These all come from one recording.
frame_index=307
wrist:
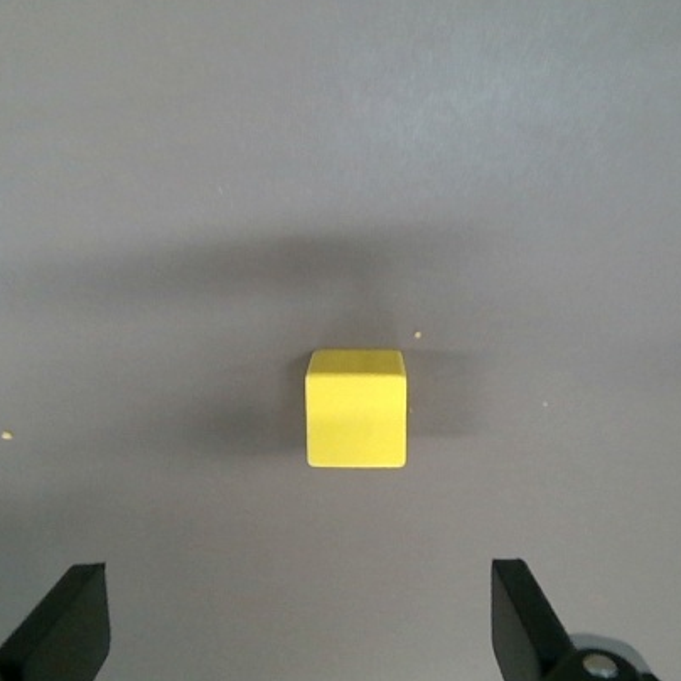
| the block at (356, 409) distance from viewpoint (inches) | 12.6 |
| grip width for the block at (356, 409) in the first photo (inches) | 2.0 |
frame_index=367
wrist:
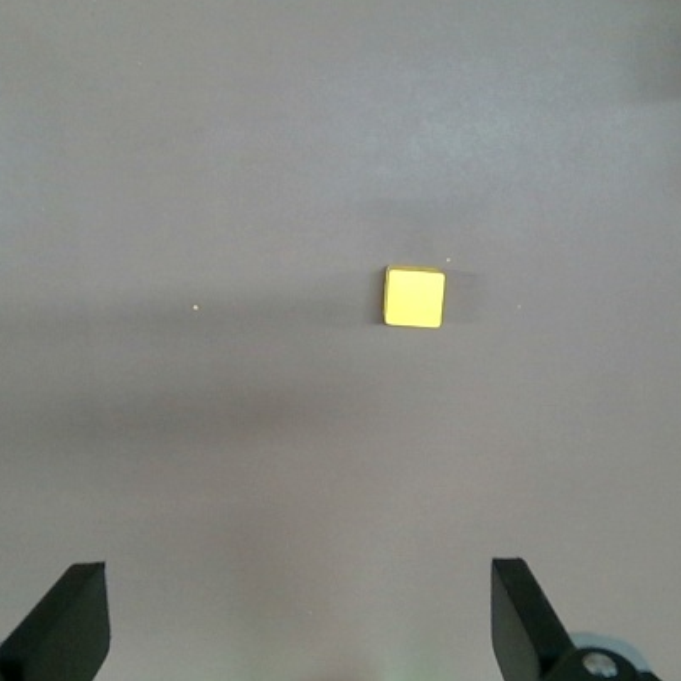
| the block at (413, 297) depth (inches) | 23.1 |
